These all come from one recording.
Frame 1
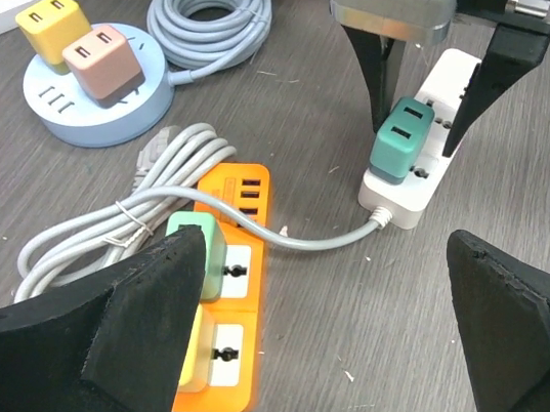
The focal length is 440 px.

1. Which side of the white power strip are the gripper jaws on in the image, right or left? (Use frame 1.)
left
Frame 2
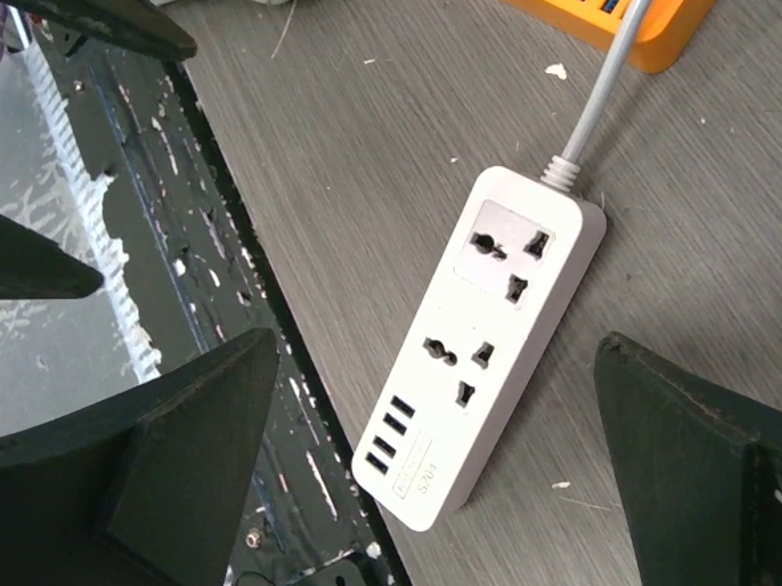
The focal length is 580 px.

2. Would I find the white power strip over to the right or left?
right
